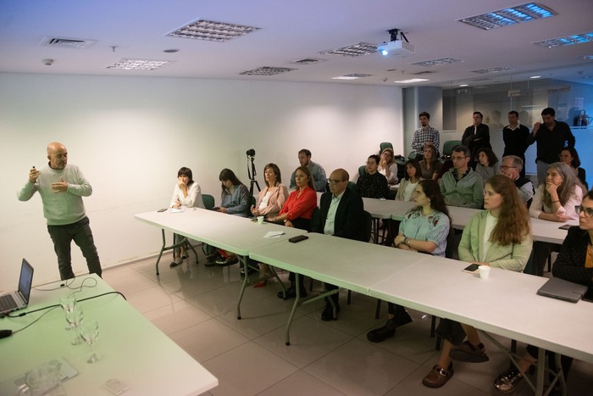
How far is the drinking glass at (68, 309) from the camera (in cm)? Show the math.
Endpoints: (65, 296), (74, 327)
True size ≈ 17.1 cm
Size in the image = √((74 - 65)² + (327 - 296)²) = 32 px
Focal length ≈ 390 px
Distance from the camera = focal length · true size / size in the image = 390 · 17.1 / 32 = 208.4 cm
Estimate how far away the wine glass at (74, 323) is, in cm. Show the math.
Endpoints: (75, 306), (75, 345)
True size ≈ 19.5 cm
Size in the image = 345 - 306 = 39 px
Distance from the camera = focal length · true size / size in the image = 390 · 19.5 / 39 = 195.0 cm
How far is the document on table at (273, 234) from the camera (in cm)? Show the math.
Endpoints: (265, 234), (284, 234)
True size ≈ 18.4 cm
Size in the image = 284 - 265 = 19 px
Distance from the camera = focal length · true size / size in the image = 390 · 18.4 / 19 = 377.7 cm
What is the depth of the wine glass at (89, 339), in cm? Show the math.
Endpoints: (89, 320), (89, 363)
True size ≈ 20.3 cm
Size in the image = 363 - 320 = 43 px
Distance from the camera = focal length · true size / size in the image = 390 · 20.3 / 43 = 184.1 cm
